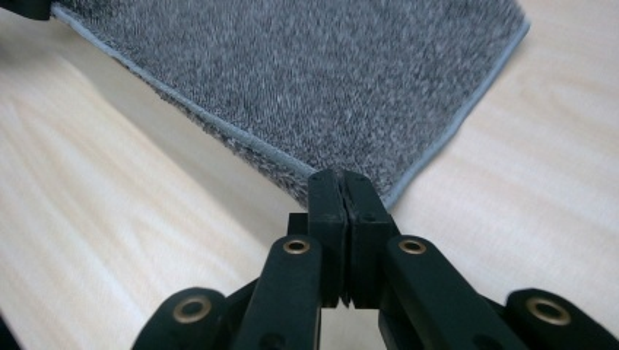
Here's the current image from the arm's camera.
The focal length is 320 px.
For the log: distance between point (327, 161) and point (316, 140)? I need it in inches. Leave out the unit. 0.5
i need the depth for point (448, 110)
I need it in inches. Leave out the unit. 6.8
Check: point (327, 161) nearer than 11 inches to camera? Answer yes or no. yes
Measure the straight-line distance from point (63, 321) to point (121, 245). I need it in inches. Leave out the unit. 1.5
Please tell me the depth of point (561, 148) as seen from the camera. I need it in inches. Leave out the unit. 6.1
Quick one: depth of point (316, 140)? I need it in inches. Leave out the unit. 6.6
